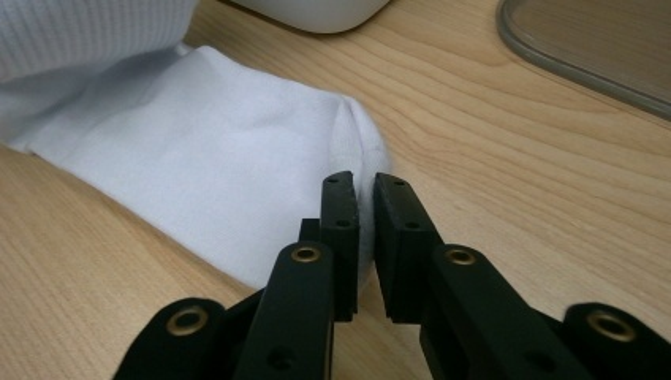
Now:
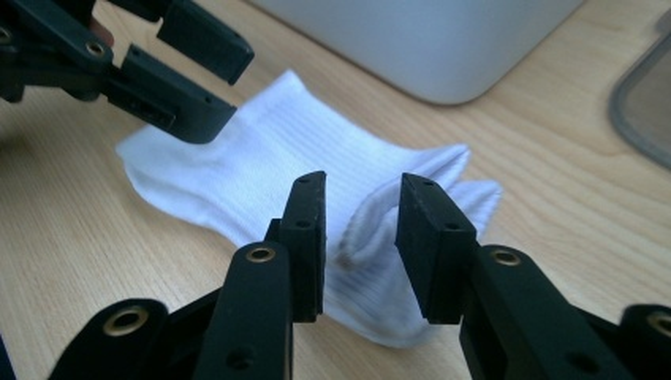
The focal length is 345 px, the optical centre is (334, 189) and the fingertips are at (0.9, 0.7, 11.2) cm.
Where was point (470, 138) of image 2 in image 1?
[357, 64]
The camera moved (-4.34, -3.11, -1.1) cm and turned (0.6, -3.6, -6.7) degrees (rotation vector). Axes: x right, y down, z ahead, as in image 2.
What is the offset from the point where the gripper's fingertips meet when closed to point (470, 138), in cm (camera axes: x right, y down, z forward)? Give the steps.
Same point in image 1: (357, 64)
Lens distortion: small
Without the rotation = (357, 64) rotated by (-0.6, 3.6, 6.7) degrees = (393, 72)
Shift in x = 393 - 470 = -77 px
Pixels from centre = 393 - 334 = 59 px
Depth = (focal length * move right - pixels from centre * move ahead) / shift = (345 * (-4.34) - 59 * (-1.1)) / (-77) = (-1497.3 - (-64.9)) / (-77) = -1432.4 / (-77) = 18.6 cm
Right of the camera = (x - centre x) * depth / focal length = (470 - 334) * 18.6 / 345 = 7.3 cm
Down from the camera = (y - centre y) * depth / focal length = (138 - 189) * 18.6 / 345 = -2.7 cm
From the fingertips = (right, down, depth) - fingertips = (7.3, -2.7, 18.6) - (0.9, 0.7, 11.2) = (6.4, -3.4, 7.4) cm
Between the fingers? no
